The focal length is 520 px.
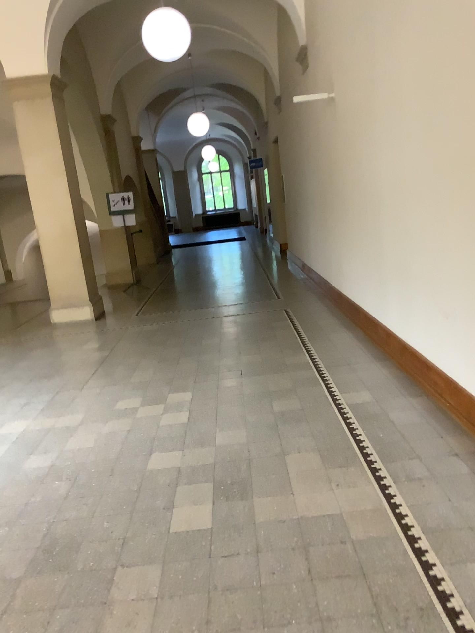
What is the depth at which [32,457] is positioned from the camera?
332 cm

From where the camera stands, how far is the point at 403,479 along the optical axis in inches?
103

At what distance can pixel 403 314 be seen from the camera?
13.1 ft

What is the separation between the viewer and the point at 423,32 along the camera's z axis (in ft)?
10.1

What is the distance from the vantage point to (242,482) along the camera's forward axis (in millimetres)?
2770

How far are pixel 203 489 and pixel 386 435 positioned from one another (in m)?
1.13

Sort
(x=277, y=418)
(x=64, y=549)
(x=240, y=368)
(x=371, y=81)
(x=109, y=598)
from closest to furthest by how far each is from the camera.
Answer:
1. (x=109, y=598)
2. (x=64, y=549)
3. (x=277, y=418)
4. (x=371, y=81)
5. (x=240, y=368)

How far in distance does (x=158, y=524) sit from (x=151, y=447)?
2.72 feet

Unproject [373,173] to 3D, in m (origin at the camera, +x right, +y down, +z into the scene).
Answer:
(1.13, -1.12, 4.30)

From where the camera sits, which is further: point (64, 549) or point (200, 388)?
point (200, 388)

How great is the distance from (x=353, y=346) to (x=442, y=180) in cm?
210

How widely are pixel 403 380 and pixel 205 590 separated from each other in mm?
2395

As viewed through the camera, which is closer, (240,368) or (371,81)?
(371,81)

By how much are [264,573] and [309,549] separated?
23 centimetres

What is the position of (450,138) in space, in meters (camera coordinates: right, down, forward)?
(1.17, -0.94, 2.87)

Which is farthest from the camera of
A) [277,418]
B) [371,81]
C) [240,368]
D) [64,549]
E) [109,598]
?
[240,368]

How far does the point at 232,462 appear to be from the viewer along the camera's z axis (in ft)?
9.81

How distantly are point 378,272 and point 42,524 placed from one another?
3.20 metres

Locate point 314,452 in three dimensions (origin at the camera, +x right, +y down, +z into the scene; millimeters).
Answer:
(444, 817, 2998)

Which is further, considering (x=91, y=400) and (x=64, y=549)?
(x=91, y=400)

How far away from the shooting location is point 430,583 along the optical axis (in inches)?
75.9

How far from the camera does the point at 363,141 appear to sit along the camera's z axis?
4477 millimetres

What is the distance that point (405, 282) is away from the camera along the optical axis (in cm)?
384
